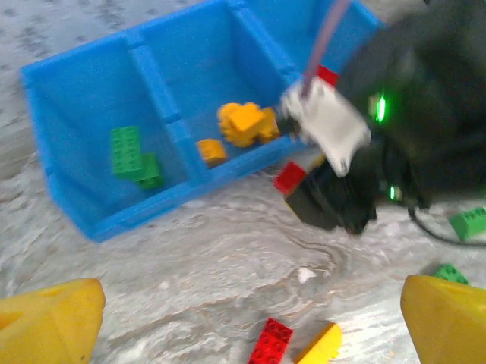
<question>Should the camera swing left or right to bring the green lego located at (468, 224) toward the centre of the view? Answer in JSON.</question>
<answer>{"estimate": "right"}</answer>
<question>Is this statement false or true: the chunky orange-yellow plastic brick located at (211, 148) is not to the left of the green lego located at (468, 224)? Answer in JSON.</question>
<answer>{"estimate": "false"}</answer>
